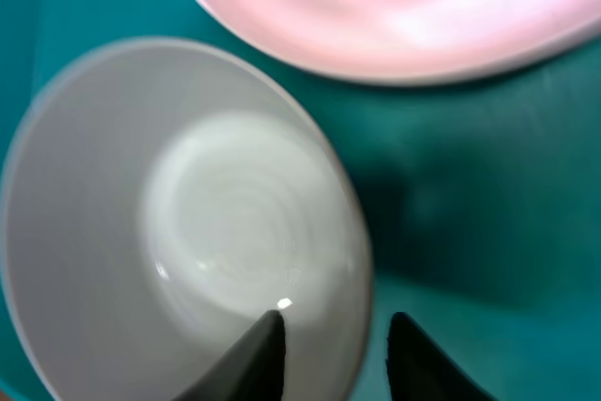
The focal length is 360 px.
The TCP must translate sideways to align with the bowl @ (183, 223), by 6.0 centimeters to the left.
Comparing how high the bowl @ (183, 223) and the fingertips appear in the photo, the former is higher.
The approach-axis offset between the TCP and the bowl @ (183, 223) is 5.3 centimeters.
